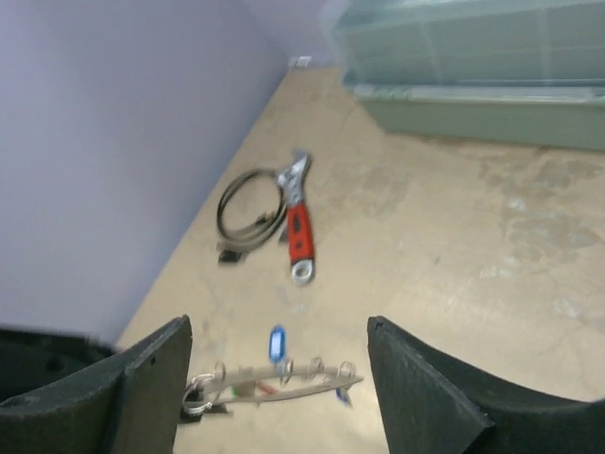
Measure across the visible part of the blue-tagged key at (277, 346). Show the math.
Actual size ≈ 4.8 cm
Edges: (277, 326), (277, 362)
Size in the image = 362 - 326 = 36 px
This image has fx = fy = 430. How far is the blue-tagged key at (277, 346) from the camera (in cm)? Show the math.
Distance from the camera = focal length * actual size / size in the image = 430 * 4.8 / 36 = 57.3 cm
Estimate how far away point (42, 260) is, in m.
0.666
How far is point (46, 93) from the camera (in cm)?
62.5
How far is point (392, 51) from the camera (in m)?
0.485
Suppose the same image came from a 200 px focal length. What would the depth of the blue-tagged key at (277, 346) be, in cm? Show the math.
Distance from the camera = focal length * actual size / size in the image = 200 * 4.8 / 36 = 26.7 cm
